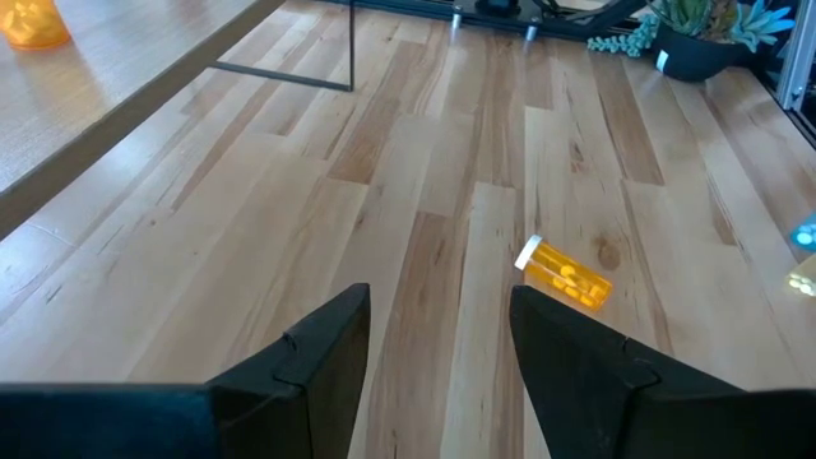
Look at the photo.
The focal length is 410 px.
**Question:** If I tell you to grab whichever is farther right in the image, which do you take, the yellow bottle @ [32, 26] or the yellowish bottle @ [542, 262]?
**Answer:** The yellowish bottle

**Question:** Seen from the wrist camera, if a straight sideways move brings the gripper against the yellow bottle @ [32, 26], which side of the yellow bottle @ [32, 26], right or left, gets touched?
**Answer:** Right

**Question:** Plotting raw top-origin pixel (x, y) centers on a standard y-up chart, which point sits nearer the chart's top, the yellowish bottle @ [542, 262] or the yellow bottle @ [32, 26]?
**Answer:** The yellowish bottle

